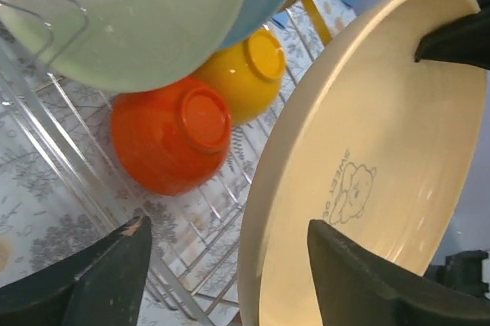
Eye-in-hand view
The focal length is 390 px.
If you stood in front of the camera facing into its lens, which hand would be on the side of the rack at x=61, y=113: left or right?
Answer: right
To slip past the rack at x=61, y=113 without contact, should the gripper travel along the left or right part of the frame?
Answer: right
